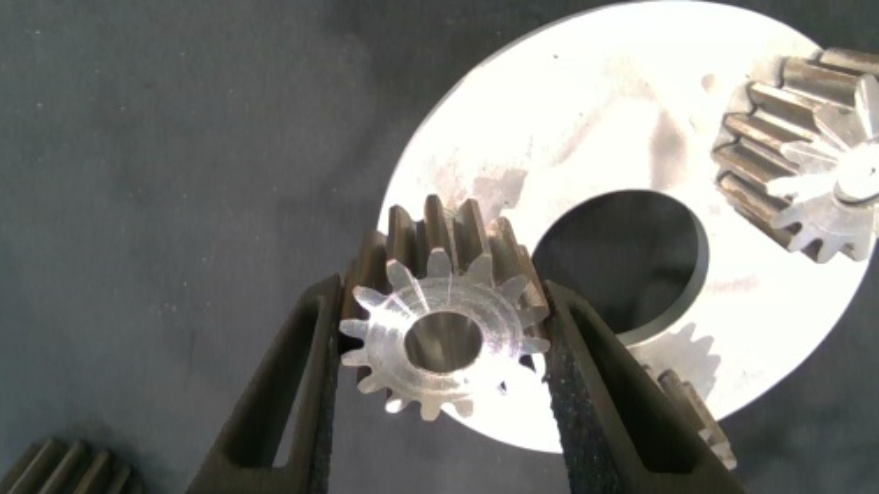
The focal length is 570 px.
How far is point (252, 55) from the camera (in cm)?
14.2
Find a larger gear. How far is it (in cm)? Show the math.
Location: (839, 157)
Edge pixels: (834, 50), (834, 254)
Size in the image = 254 - 50 = 204 px
Physical size ≈ 4.6 cm
Distance from the camera = focal length · physical size / size in the image = 570 · 4.6 / 204 = 12.9 cm
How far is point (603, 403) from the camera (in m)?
0.089
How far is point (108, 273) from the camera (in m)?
0.174
